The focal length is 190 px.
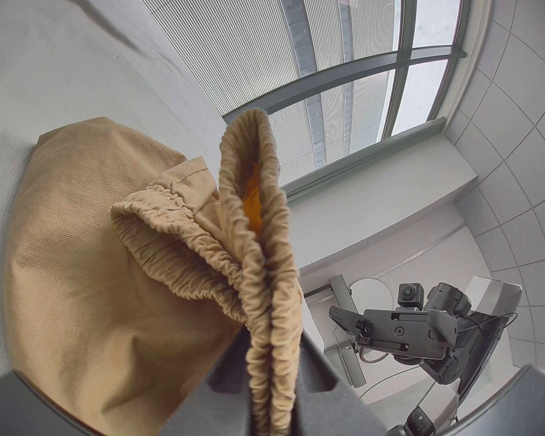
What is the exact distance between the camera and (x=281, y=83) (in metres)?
1.17

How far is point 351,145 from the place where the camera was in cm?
194.2

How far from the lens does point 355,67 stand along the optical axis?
1.11m

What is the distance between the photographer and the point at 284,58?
39.31 inches

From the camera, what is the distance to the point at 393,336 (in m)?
0.17

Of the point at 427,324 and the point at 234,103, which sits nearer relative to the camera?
the point at 427,324

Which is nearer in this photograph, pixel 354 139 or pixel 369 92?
pixel 369 92

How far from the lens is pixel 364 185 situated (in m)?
2.00

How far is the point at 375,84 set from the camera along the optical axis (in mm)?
1350

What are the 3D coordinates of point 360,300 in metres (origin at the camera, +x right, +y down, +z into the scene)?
(1.205, 1.113, 2.262)

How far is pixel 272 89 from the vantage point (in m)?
1.19

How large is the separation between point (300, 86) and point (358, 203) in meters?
1.34

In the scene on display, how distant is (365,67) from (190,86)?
128.6 cm

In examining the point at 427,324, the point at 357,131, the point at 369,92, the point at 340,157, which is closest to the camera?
the point at 427,324

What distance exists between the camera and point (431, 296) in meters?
0.22

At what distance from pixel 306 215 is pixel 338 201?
0.39m

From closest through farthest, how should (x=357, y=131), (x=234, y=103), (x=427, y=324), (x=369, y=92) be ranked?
(x=427, y=324) → (x=234, y=103) → (x=369, y=92) → (x=357, y=131)

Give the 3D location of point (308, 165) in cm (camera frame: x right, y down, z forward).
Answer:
(38.7, -56.1, 195.5)

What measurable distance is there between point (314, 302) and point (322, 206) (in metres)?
1.25

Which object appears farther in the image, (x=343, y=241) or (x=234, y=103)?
(x=343, y=241)

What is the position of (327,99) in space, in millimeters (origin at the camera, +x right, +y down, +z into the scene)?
(442, -957, 1337)

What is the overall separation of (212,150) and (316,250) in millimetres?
1635

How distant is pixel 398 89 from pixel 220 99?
1.72 metres
